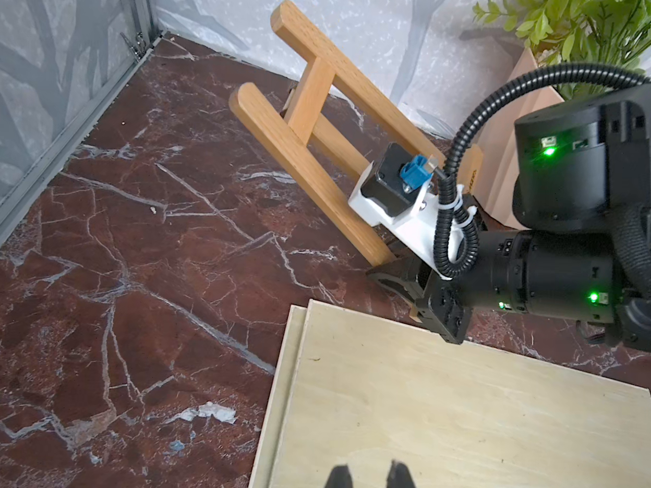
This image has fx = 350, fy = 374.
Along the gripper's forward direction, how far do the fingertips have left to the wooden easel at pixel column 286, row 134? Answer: 20.7 cm.
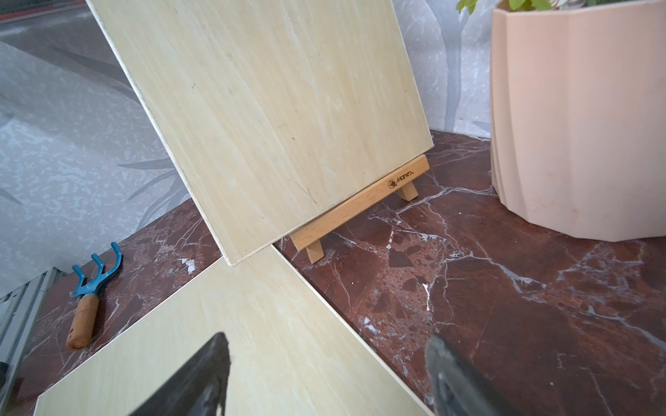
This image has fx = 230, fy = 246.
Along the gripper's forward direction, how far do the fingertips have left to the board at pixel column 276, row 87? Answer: 20.4 cm.
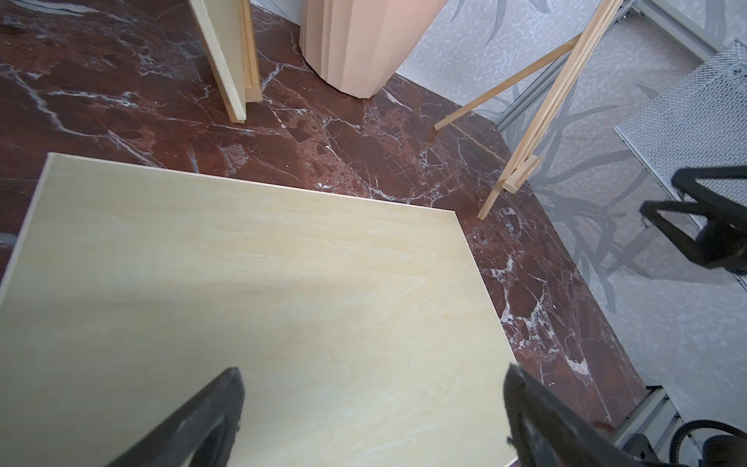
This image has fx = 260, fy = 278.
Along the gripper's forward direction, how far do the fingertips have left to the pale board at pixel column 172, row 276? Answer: 9.8 cm.
